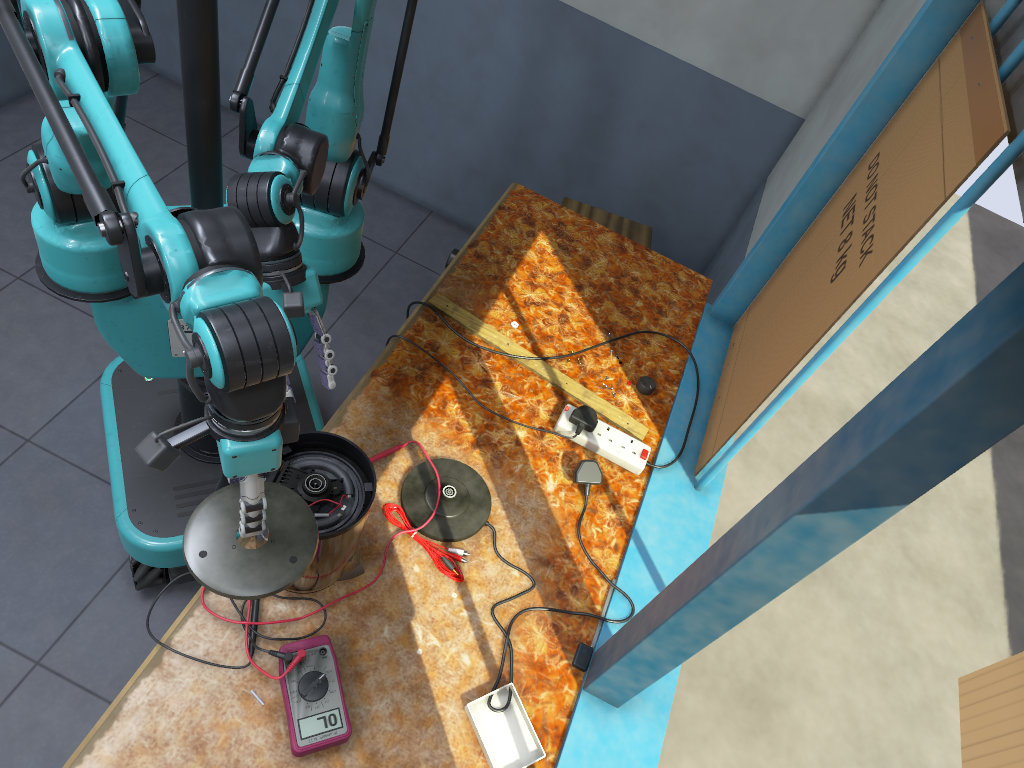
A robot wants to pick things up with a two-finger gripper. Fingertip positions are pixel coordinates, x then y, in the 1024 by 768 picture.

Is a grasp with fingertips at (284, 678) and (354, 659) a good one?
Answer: No

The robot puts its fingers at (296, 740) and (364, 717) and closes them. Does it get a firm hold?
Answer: No

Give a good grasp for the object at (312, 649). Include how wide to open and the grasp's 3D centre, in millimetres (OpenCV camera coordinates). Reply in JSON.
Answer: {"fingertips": [[276, 705], [347, 684]], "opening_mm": 90, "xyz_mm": [-256, 399, 935]}

